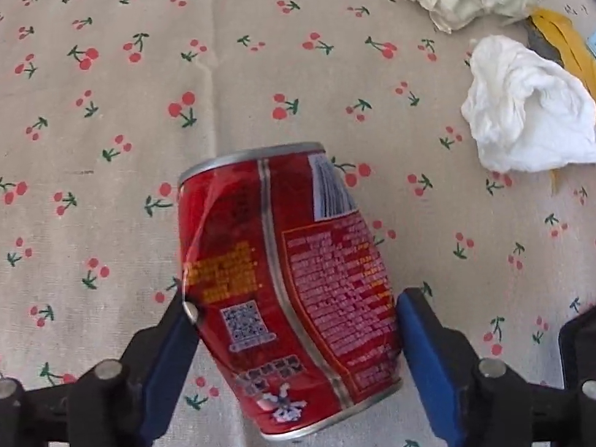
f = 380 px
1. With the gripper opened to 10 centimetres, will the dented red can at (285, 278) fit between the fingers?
yep
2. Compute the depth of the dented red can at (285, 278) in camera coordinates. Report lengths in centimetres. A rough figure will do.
approximately 10 centimetres
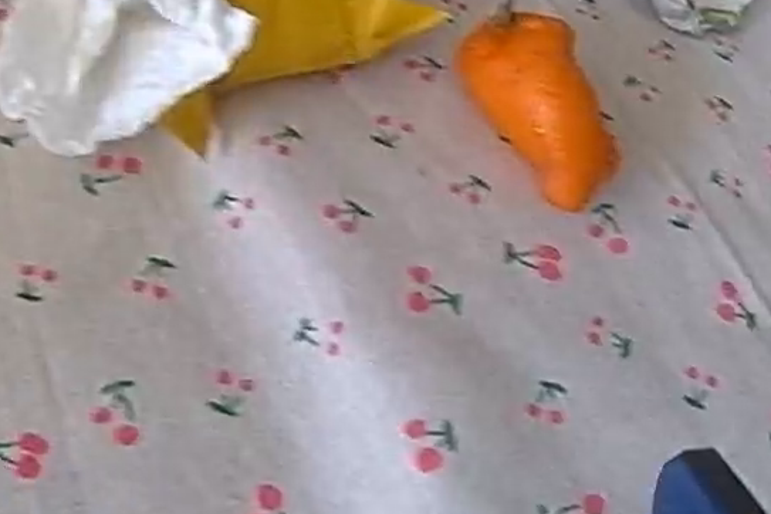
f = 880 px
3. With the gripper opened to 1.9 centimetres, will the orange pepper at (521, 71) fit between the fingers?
nope
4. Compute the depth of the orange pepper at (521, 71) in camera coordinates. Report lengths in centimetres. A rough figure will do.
approximately 25 centimetres
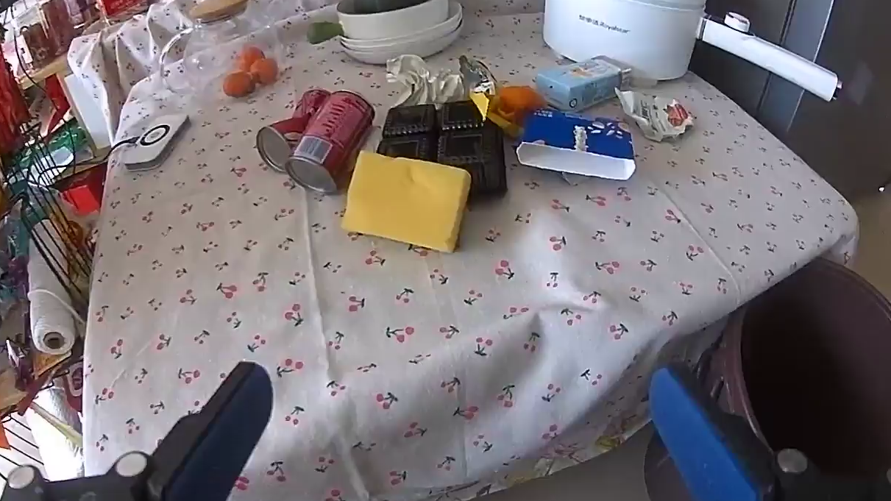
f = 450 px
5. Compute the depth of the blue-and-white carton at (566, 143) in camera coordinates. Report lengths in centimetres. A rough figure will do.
approximately 35 centimetres
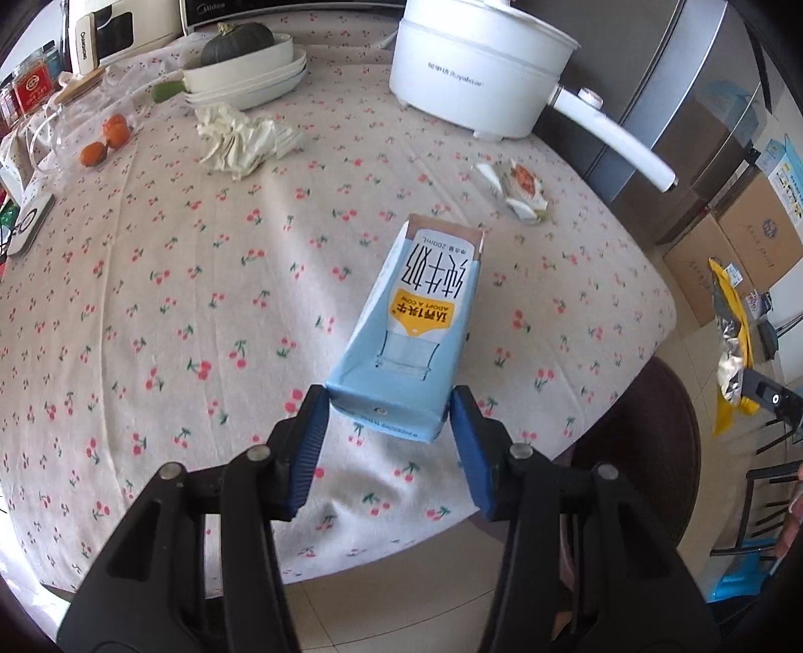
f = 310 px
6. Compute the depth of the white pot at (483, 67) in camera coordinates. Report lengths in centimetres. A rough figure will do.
approximately 24 centimetres
